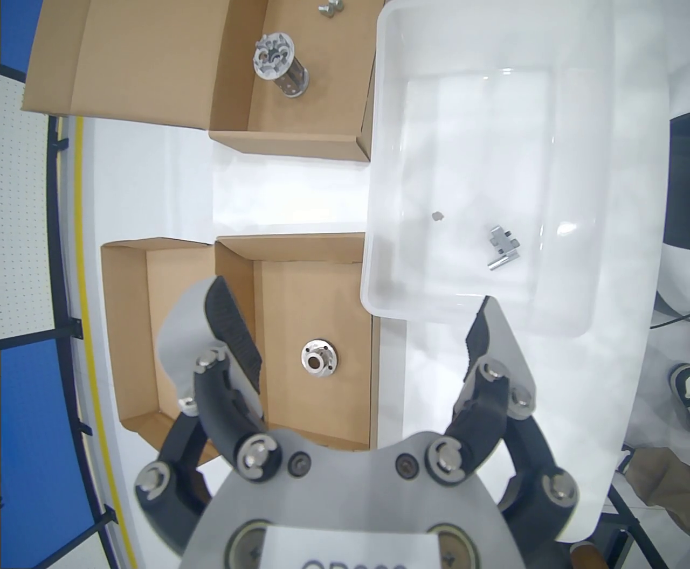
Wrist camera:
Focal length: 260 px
[request] What's the as-the-crow-flies distance from the small grey metal bracket at (x=504, y=249) to the round metal flange at (x=319, y=358)? Tell me briefly.
[reply] They're about 0.266 meters apart.
[request] Looking at this photo, what's the depth of the ribbed metal hub at (x=278, y=68)? Tell me briefly.
[reply] 0.295 meters or so.
[request] So is the surface at (x=278, y=380) further from the camera than 0.3 meters, would you say?
[reply] yes
[request] Which of the two, the small grey metal bracket at (x=504, y=249) or the round metal flange at (x=319, y=358), is further from the camera? Tell me briefly.
[reply] The round metal flange is the farther one.
[request] distance camera the surface at (x=99, y=490)
Tell me briefly.
[reply] 1.540 meters from the camera.
[request] checking depth order, the surface at (x=115, y=420) or the surface at (x=510, y=74) nearer the camera? Tell me briefly.
[reply] Closer: the surface at (x=510, y=74)
